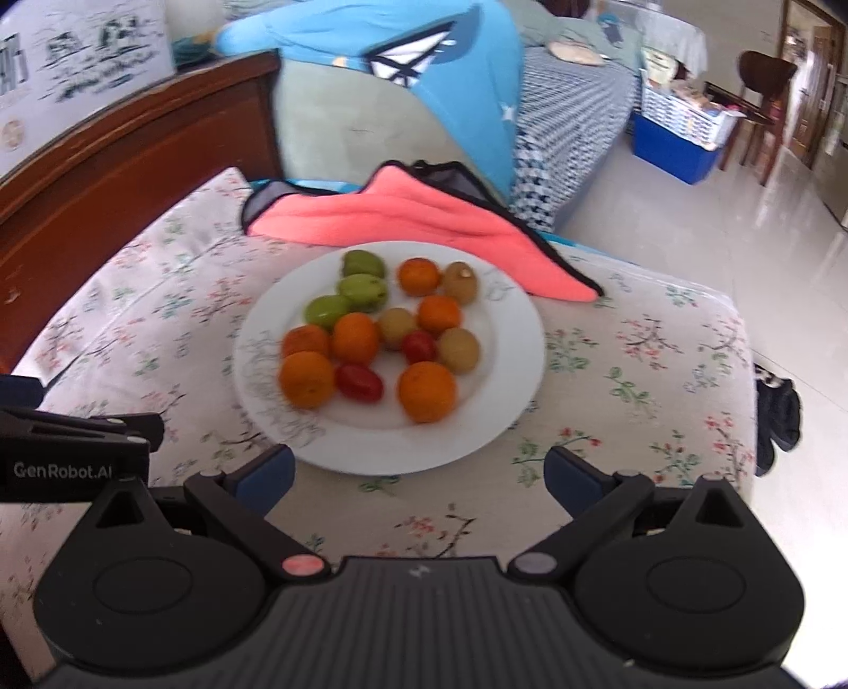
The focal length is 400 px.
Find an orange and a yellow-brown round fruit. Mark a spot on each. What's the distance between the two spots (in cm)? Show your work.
Orange: at (425, 386), depth ~ 20.5 cm
Yellow-brown round fruit: at (457, 345), depth ~ 23.0 cm
Difference in the image plane ~ 2.9 cm
Depth difference = 23.0 - 20.5 = 2.5 cm
Total distance = sqrt(difference in the image plane**2 + depth difference**2) = sqrt(2.9**2 + 2.5**2) = 3.8 cm
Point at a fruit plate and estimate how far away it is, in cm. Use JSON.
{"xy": [349, 436], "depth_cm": 20.8}
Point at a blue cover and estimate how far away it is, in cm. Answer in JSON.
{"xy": [455, 53], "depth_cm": 28.2}
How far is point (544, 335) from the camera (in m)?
0.248
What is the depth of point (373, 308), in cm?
27.2
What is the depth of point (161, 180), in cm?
33.1
